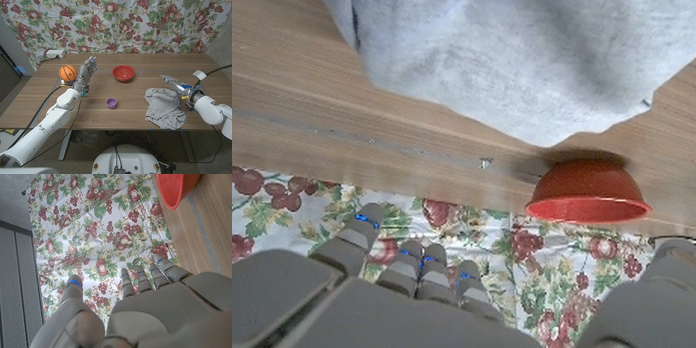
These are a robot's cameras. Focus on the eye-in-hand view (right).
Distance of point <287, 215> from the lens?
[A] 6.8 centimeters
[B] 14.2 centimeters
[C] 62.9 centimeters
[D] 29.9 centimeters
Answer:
C
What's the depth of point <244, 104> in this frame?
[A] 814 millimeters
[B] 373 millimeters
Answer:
B
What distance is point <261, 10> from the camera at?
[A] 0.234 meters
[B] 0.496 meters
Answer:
A
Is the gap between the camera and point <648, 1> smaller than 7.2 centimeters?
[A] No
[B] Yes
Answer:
A
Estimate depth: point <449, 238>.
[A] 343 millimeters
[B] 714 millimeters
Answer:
B
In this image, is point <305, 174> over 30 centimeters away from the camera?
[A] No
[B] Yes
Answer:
B
